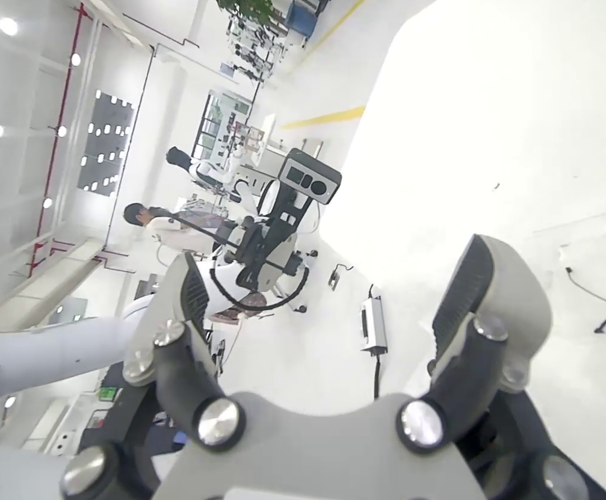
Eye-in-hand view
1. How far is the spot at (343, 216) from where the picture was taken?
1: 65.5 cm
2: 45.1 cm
1
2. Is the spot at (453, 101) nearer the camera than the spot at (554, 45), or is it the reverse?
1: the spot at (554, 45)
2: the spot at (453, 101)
1
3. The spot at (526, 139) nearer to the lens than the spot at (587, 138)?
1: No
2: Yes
1
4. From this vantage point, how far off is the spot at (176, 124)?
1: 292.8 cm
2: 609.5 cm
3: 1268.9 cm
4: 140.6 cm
2
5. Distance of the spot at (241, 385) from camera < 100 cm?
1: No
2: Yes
1
